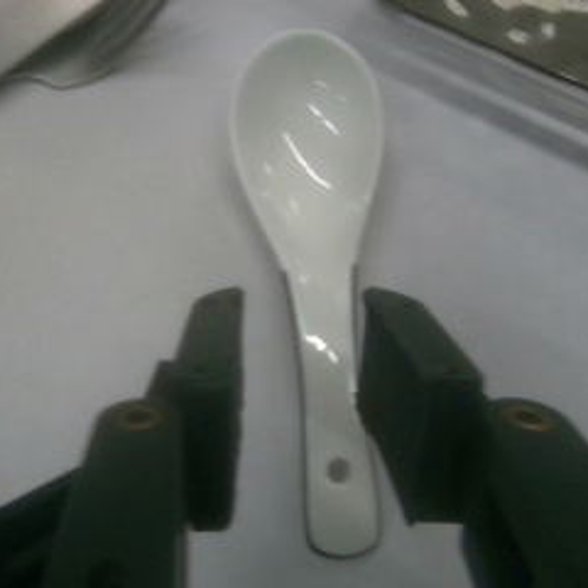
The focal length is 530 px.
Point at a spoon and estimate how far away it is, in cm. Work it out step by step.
Pixel: (305, 111)
Endpoints: (307, 33), (307, 527)
Span in the image = 527 - 33 = 494 px
True span ≈ 13.4 cm
Distance = focal length × true span / span in the image = 530 × 13.4 / 494 = 14.4 cm
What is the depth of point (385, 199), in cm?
15.4
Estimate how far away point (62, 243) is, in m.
0.158
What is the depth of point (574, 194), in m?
0.151
